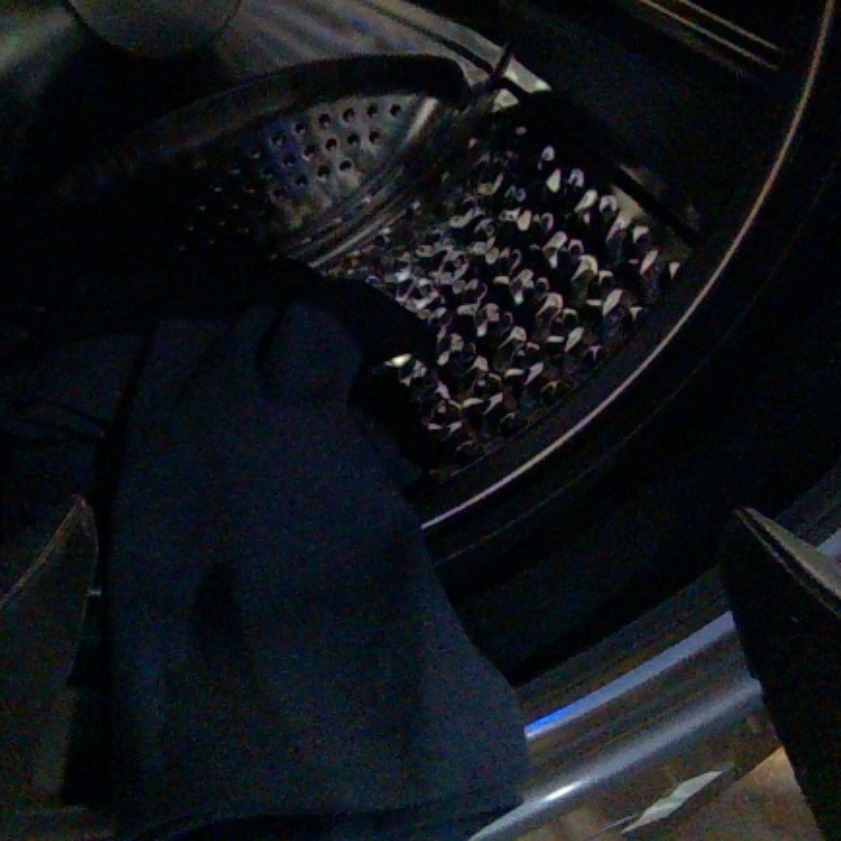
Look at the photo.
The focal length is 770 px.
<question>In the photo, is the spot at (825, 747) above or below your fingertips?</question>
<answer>Below.</answer>
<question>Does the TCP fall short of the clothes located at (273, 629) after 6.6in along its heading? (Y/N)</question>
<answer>N.</answer>
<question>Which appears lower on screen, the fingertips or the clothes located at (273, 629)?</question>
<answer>The clothes located at (273, 629).</answer>
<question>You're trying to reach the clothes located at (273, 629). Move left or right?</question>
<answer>Left!</answer>
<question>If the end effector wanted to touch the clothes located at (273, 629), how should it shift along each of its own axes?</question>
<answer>Left: 1.1in; down: 5.0in; forward: 4.0in.</answer>
